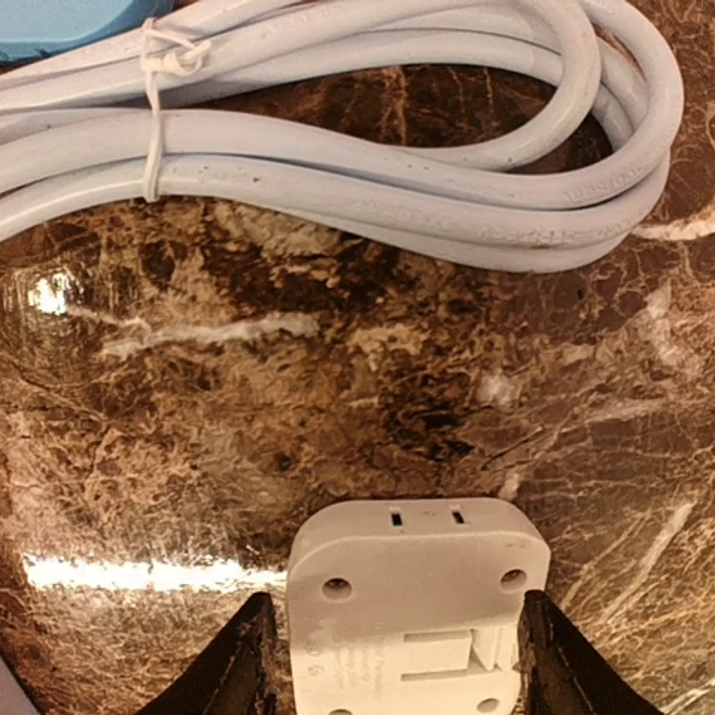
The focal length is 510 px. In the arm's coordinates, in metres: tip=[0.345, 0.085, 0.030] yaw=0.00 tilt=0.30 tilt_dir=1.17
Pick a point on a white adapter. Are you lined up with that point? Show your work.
White adapter: at (407, 589)
Going straight down, the gripper lands at: (397, 614)
Gap right in the picture ≈ 0.002 m
Gap up in the picture ≈ 0.006 m
Picture right, in the arm's axes = (cos(yaw), sin(yaw)) = (cos(0.00), sin(0.00)) = (1.000, 0.000)
Picture up, in the arm's axes = (-sin(yaw), cos(yaw)) = (0.000, 1.000)
Move = gap right · picture right + gap up · picture up = 0.002 · (1.000, 0.000) + 0.006 · (0.000, 1.000) = (0.002, 0.006) m
Goal = tip + move = (0.345, 0.085) + (0.002, 0.006) = (0.347, 0.091) m
Distance to move = √(0.002² + 0.006²) = 0.006 m
Lined up (within 0.02 m)? 0.006 < 0.02, so yes
